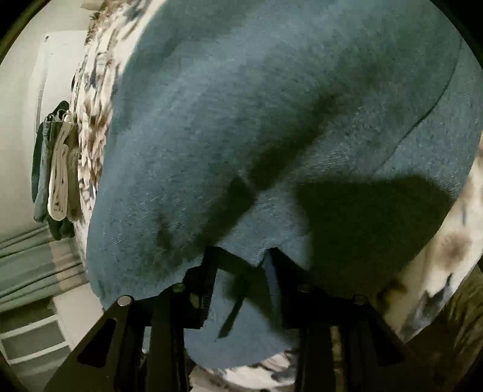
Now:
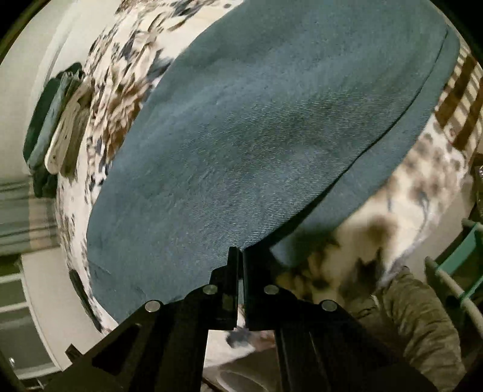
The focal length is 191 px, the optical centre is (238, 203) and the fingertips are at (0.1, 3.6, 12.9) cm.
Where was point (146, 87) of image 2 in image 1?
[111, 113]
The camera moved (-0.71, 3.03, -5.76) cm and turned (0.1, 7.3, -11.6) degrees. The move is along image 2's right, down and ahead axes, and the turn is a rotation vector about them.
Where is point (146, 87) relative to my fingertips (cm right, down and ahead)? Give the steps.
In image 1: (111, 113)
Lens distortion: large, but it has little effect on this depth
With the camera's turn undone = (111, 113) rotated by (-0.1, -7.3, 11.6) degrees = (96, 76)
Parallax in x = 96 - 146 = -50 px
Pixels from centre = 96 - 238 = -142 px
Depth = (focal length × move right - pixels from centre × move ahead) / parallax = (191 × (-0.71) - (-142) × (-5.76)) / (-50) = (-135.61 - 817.92) / (-50) = -953.53 / (-50) = 19.1 cm
Right of the camera ≈ -12.0 cm
Down from the camera ≈ -15.1 cm
Offset = (right, down, depth) - fingertips = (-12.0, -15.1, 19.1) - (0.1, 3.6, 12.9) = (-12.1, -18.7, 6.2) cm
Would closing now pinch that exact spot? no
